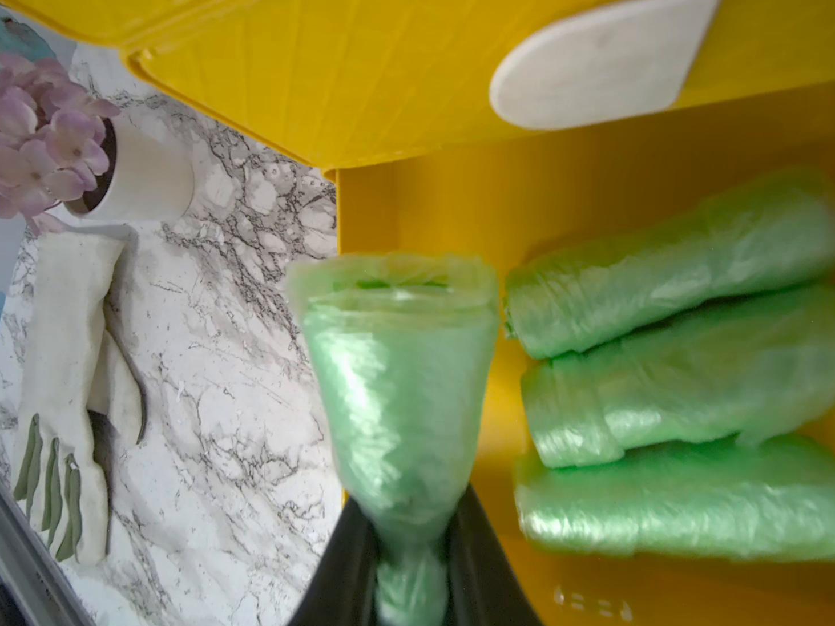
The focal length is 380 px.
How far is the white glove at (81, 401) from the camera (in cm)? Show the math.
True size ~ 26.0 cm
Edges: (63, 560), (102, 233)
Size in the image = sqrt((102 - 63)**2 + (560 - 233)**2) = 329 px
Depth = focal length * true size / size in the image = 380 * 26.0 / 329 = 30.0 cm
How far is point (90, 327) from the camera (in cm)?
29.8
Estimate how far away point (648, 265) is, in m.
0.134
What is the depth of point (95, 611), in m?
0.316
